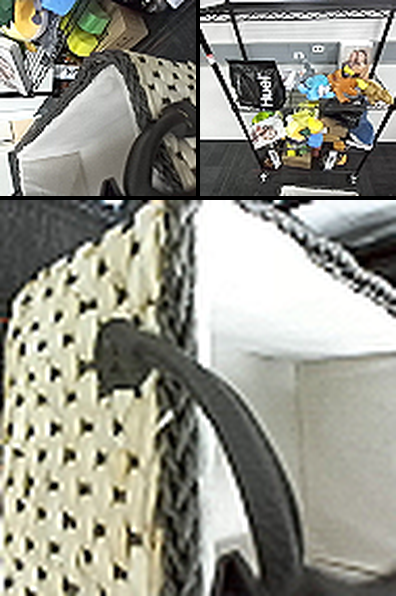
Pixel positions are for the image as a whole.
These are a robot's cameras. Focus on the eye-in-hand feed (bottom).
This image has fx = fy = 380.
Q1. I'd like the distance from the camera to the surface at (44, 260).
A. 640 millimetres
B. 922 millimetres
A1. B. 922 millimetres

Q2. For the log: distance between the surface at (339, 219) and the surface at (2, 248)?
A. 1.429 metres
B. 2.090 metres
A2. A. 1.429 metres

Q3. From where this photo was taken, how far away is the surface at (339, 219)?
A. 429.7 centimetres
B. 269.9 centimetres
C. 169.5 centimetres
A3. C. 169.5 centimetres

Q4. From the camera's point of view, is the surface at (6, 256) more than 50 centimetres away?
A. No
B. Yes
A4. B. Yes

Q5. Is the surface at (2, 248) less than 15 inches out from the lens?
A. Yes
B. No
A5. B. No

